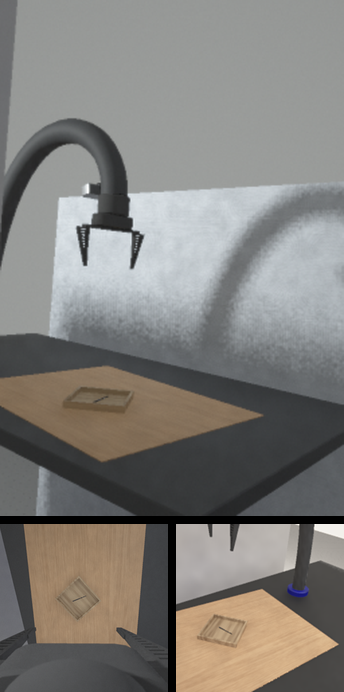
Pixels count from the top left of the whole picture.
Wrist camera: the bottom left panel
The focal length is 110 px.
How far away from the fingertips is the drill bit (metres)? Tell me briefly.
Around 0.270 metres to the drill bit.

